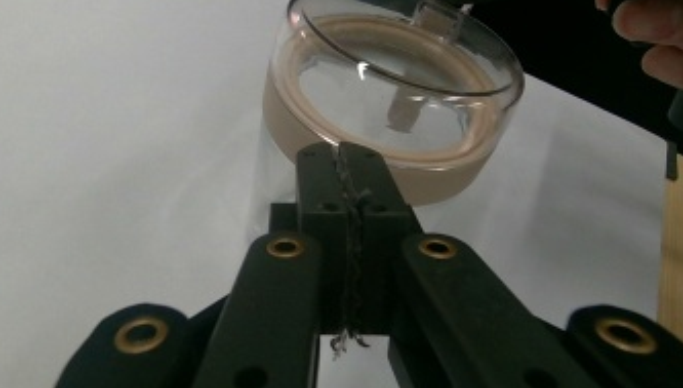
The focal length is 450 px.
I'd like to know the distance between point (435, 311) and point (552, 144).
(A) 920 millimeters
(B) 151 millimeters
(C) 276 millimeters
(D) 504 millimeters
C

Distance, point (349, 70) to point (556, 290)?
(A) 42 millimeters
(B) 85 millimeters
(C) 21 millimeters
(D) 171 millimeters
D

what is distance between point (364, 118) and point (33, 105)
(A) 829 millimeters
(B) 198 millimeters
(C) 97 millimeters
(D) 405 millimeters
B

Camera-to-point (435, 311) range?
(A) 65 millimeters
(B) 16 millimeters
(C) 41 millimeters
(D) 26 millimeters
A

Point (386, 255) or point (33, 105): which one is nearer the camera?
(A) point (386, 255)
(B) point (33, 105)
A

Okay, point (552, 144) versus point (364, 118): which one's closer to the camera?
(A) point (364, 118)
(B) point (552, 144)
A

